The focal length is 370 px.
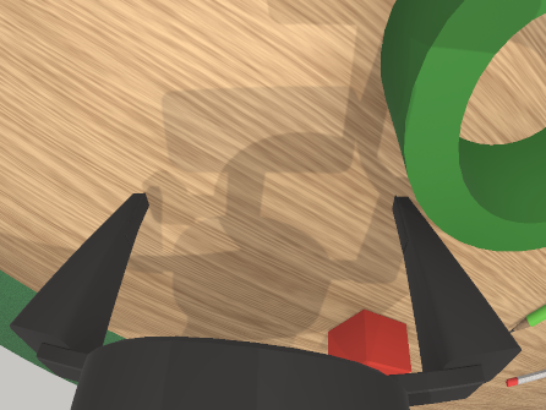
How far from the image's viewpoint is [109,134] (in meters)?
0.158

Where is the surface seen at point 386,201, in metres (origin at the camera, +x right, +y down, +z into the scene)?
(0.053, -0.001, 0.166)

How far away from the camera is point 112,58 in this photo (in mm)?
131

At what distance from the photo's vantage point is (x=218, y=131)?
0.494 ft

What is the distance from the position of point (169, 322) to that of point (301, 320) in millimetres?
108

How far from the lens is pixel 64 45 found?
128mm

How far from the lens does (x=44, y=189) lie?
191mm

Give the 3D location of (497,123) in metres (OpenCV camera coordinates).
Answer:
(0.093, -0.033, 0.130)

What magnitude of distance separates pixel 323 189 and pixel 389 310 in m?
0.117

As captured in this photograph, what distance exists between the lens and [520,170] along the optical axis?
0.122 meters

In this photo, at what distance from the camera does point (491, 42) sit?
67 millimetres

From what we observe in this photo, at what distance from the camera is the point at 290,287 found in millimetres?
222

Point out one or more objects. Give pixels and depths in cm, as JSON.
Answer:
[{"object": "block", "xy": [372, 343], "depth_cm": 21.5}]
